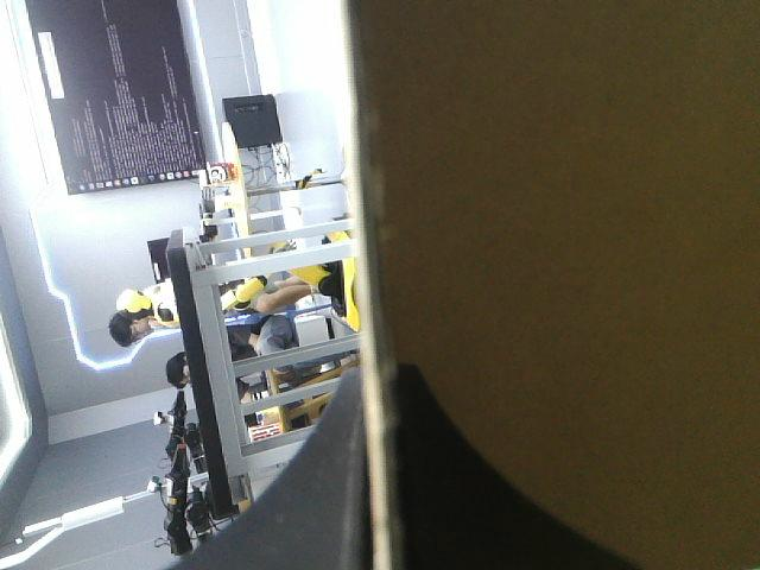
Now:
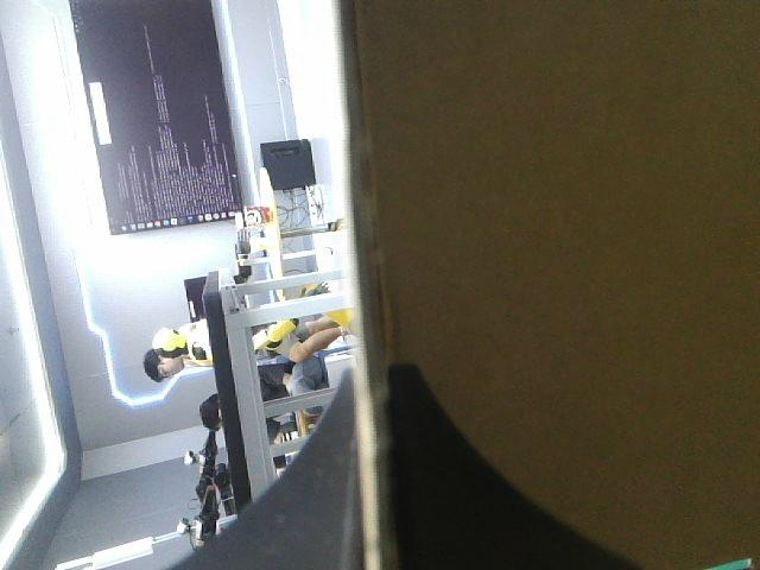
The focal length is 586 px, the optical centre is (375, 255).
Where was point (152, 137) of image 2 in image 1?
[108, 91]
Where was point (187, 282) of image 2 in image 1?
[150, 243]
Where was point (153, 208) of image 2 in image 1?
[112, 166]
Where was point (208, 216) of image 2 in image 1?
[170, 175]
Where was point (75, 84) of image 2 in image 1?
[23, 35]
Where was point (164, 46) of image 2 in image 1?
out of view
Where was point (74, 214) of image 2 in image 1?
[27, 173]
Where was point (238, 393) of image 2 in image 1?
[206, 353]
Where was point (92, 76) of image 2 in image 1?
[40, 26]
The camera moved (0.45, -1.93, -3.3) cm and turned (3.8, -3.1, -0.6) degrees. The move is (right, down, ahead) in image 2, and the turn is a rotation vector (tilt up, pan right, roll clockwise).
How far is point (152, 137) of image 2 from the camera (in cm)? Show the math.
Same point in image 1: (108, 91)
Lens distortion: small
With the camera's turn undone = (108, 91) rotated by (-3.8, 3.1, 0.6) degrees = (151, 133)
Shift in y = 133 - 137 = -4 px, too small to triangulate
Depth by eye ~ 561.5 cm
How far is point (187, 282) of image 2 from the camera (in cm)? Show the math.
Same point in image 1: (150, 243)
Lens distortion: small
With the camera's turn undone = (150, 243) rotated by (-3.8, 3.1, 0.6) degrees = (185, 280)
Shift in x = 185 - 187 = -2 px, too small to triangulate
Depth by eye ~ 572.6 cm
